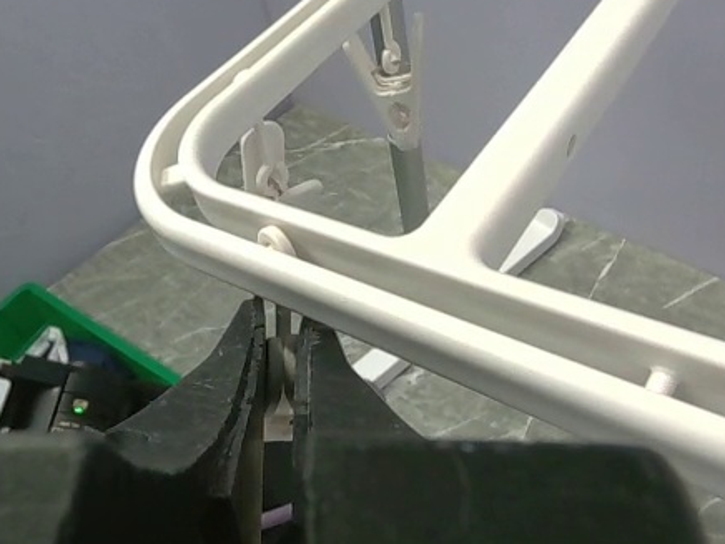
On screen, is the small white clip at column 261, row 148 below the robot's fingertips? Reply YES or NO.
NO.
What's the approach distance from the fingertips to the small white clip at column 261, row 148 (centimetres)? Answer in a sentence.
The approach depth from the fingertips to the small white clip at column 261, row 148 is about 5.3 centimetres.
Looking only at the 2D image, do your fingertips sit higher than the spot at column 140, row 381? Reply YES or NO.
YES.
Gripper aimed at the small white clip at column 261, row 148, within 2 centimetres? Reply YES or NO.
YES.
